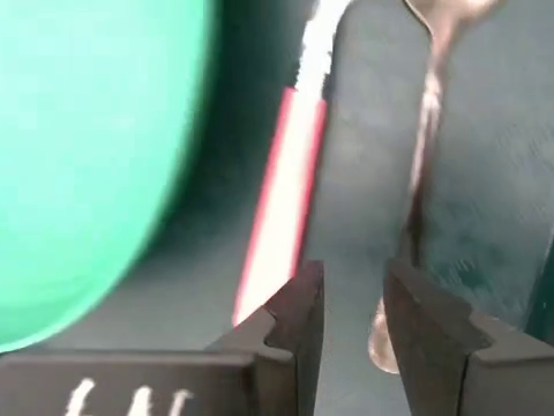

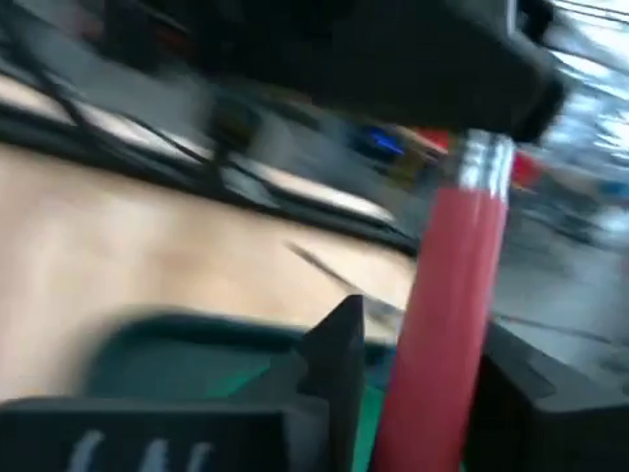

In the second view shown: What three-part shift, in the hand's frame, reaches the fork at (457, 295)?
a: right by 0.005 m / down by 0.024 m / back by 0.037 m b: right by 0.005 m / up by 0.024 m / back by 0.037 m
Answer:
b
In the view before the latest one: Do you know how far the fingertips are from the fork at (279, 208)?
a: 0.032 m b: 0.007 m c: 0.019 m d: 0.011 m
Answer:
a
